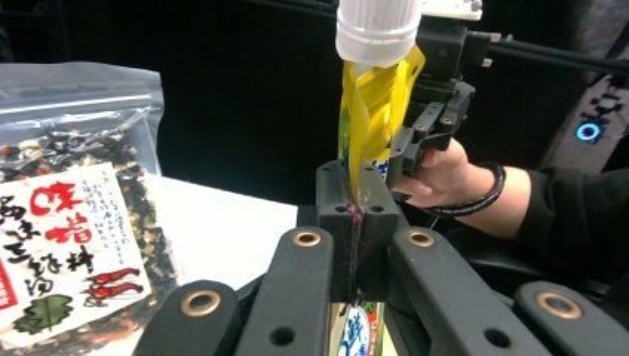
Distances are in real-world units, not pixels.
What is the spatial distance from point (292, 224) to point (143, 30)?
3.220ft

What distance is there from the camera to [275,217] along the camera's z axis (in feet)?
1.791

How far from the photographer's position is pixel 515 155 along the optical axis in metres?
1.051

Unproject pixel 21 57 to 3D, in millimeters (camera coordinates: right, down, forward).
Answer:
(-1041, -430, 1137)

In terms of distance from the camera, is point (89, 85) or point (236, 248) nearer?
point (89, 85)

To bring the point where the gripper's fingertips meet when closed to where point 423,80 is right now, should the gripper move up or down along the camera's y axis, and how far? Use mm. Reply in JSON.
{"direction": "up", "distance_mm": 81}

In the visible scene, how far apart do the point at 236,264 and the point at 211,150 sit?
0.849 m

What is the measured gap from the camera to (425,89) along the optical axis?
236mm

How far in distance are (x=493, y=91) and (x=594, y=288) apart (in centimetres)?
72.6

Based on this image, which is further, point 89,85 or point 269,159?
point 269,159

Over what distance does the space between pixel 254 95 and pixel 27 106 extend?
89.8 cm

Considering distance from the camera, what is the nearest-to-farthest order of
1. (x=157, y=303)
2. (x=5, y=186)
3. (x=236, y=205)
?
(x=5, y=186) < (x=157, y=303) < (x=236, y=205)

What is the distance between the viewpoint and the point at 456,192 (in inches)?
13.43

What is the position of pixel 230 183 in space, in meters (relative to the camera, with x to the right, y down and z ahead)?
(-0.323, 0.019, 1.241)

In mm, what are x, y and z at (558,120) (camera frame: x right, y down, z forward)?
(742, -175, 972)

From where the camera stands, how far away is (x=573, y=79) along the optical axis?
0.913 m

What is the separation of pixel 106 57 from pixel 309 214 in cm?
139.3

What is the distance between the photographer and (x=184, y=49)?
3.560ft

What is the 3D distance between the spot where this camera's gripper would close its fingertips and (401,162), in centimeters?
8.0

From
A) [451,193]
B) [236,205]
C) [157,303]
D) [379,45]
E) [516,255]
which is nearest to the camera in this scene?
[379,45]

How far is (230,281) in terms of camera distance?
1.309ft

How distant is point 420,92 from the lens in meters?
0.237

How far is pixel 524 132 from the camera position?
1.009 metres

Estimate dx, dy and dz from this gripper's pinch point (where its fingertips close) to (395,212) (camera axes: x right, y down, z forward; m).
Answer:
(0.010, 0.001, -0.036)

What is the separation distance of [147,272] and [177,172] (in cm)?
108.7

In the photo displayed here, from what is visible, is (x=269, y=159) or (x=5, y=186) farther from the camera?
(x=269, y=159)

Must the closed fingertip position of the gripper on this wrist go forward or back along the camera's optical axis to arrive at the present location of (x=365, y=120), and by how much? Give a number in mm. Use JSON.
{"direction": "back", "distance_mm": 27}
